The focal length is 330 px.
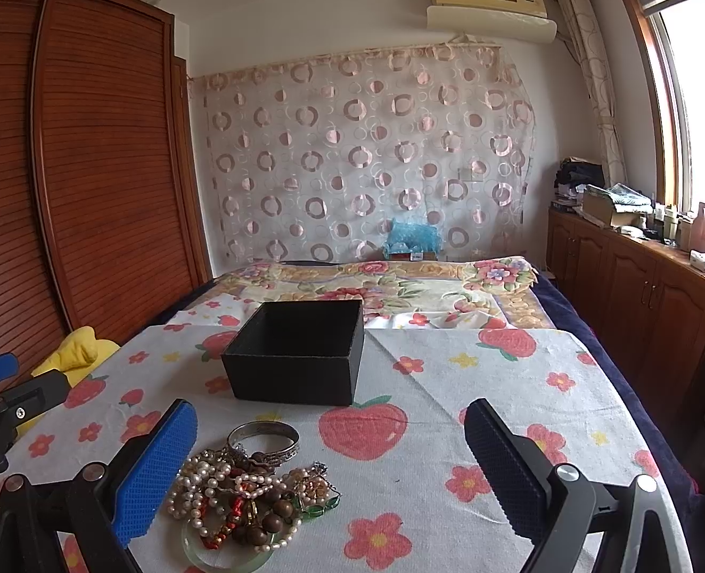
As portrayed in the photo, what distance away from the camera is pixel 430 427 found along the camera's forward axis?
0.862ft

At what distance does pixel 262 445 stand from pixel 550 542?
260 millimetres

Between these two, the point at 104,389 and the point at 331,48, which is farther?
the point at 331,48

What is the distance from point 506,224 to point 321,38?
1760mm

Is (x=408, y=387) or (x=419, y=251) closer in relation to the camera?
(x=408, y=387)

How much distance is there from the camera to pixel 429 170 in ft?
6.55

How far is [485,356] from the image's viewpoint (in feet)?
1.16

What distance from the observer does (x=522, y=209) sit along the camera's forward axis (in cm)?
194.6

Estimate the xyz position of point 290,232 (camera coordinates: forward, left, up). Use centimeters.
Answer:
(223.9, 42.7, 38.1)

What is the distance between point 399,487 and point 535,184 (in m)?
2.23

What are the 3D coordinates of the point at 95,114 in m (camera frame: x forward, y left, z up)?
(0.728, 0.839, 0.604)

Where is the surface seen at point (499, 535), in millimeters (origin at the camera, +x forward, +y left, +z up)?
(154, -101, -161)

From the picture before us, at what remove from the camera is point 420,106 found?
1841 millimetres

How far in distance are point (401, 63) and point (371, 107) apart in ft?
1.23

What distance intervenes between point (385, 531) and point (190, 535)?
139mm

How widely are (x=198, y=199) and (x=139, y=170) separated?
1.25 meters

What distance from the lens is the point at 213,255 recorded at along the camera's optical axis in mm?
2363

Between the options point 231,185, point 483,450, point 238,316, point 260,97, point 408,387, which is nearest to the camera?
point 483,450

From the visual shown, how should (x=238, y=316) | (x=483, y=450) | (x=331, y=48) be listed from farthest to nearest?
(x=331, y=48), (x=238, y=316), (x=483, y=450)

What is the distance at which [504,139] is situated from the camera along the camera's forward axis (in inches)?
70.82

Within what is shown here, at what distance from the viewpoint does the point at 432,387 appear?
316 millimetres

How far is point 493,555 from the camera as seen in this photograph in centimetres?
14.1

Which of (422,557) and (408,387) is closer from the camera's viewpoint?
(422,557)
